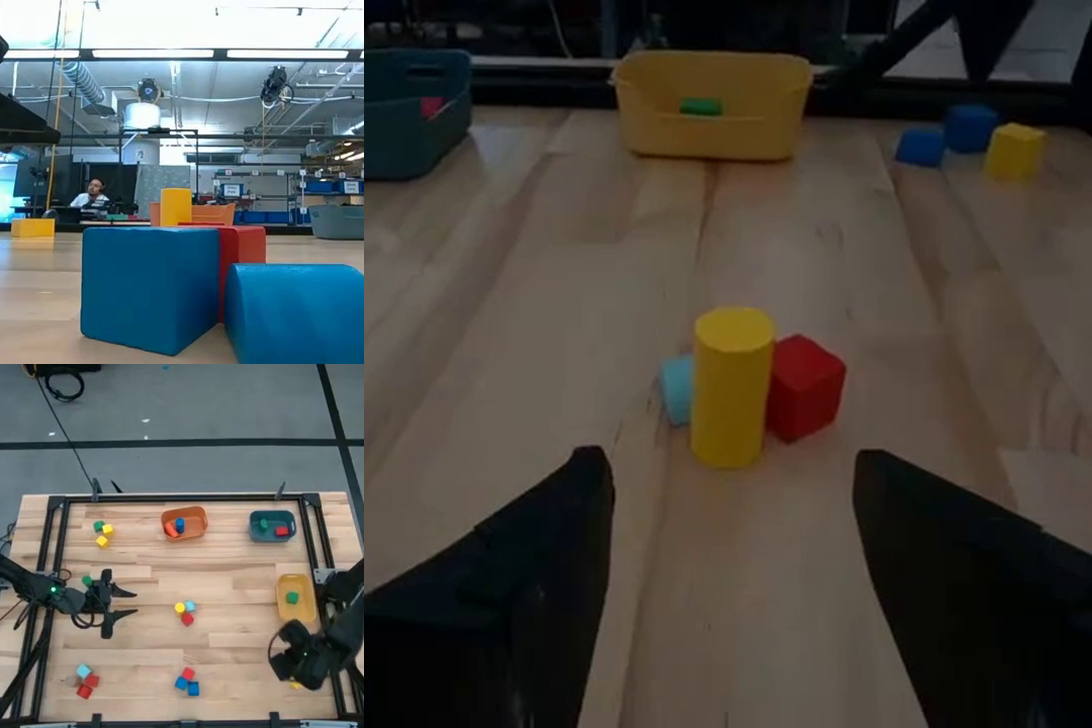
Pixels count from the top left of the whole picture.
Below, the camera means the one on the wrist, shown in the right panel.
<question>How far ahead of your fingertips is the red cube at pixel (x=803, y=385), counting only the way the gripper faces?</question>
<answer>~5.6 in</answer>
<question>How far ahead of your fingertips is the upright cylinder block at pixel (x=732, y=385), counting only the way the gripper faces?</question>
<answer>~4.8 in</answer>
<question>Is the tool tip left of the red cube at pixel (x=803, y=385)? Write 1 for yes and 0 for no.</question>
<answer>1</answer>
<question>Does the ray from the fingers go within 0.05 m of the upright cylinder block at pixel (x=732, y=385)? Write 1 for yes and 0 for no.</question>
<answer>1</answer>
